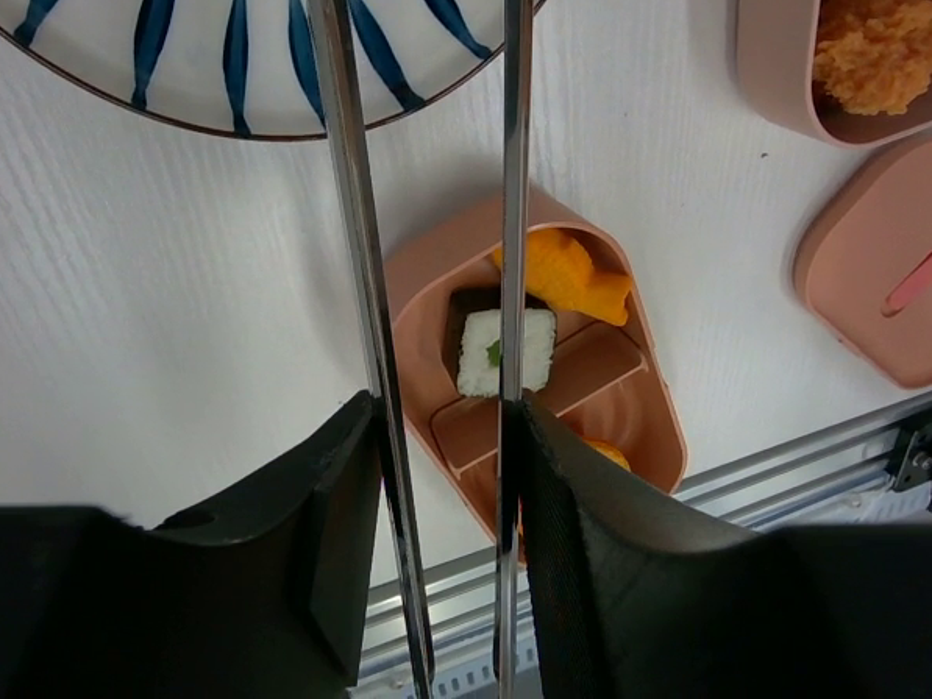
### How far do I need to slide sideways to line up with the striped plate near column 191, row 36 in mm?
left 75 mm

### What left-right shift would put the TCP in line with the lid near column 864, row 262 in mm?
right 218 mm

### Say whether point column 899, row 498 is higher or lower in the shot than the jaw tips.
lower

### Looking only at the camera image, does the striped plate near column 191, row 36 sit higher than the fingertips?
yes

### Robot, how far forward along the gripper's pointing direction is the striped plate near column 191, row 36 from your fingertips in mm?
about 96 mm

